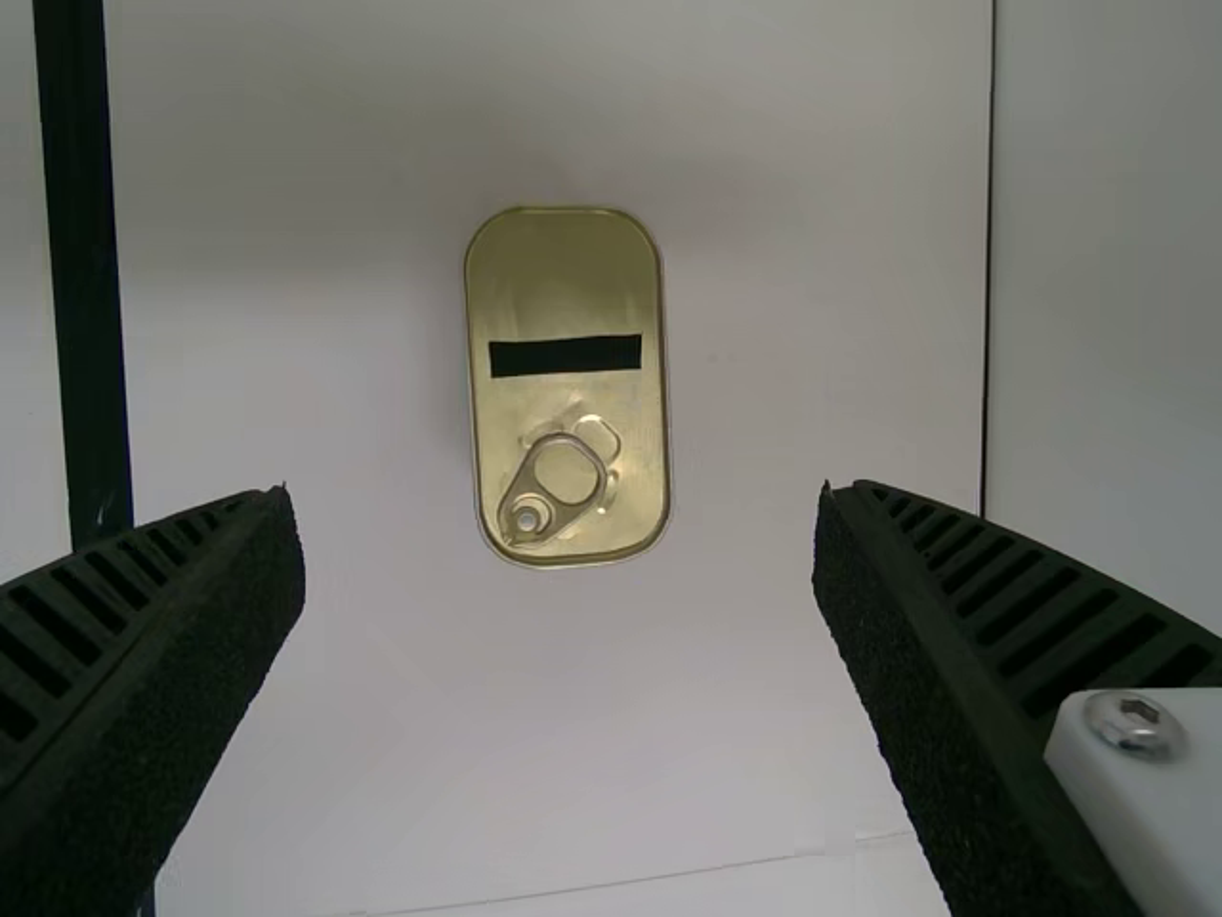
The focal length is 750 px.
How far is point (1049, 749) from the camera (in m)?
0.06
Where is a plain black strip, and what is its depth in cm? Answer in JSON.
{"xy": [608, 352], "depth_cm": 21.4}
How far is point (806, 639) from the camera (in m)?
0.28
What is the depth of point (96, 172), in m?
0.23
